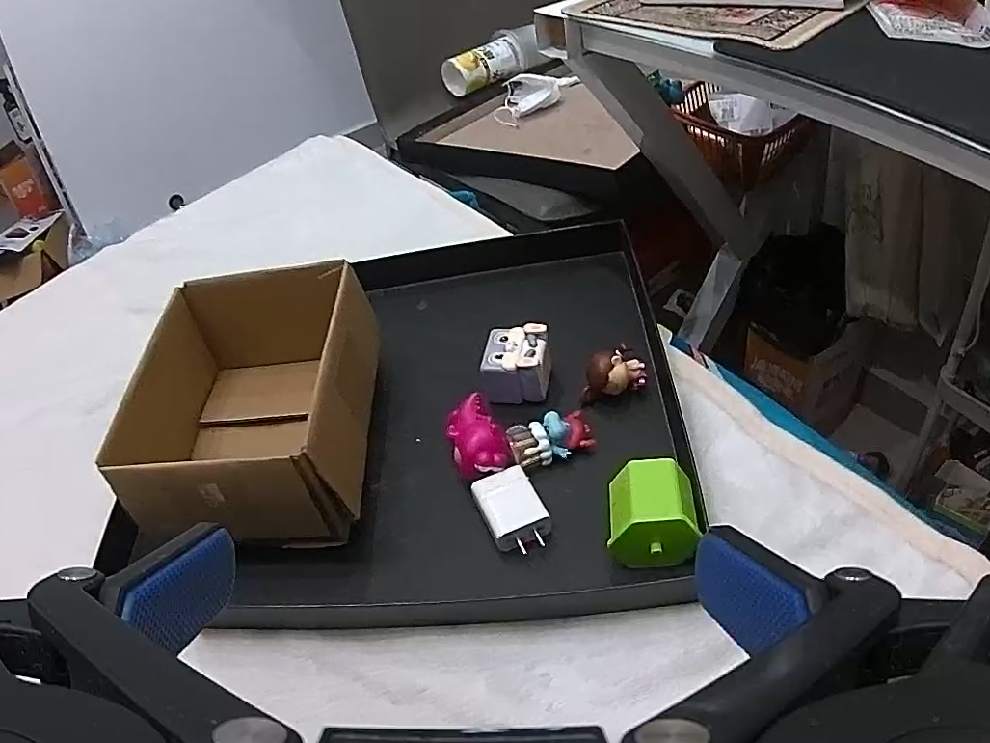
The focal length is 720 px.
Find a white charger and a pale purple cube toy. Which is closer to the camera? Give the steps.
White charger: pixel (509, 504), depth ≈ 44.0 cm
Pale purple cube toy: pixel (518, 363), depth ≈ 49.6 cm
Comparison: 44.0 < 49.6
Answer: white charger
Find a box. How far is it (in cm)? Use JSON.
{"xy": [251, 424], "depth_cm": 54.7}
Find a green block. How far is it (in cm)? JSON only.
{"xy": [649, 512], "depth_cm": 38.3}
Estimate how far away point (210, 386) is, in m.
0.575
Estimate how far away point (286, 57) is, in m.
1.750
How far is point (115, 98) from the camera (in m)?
1.548
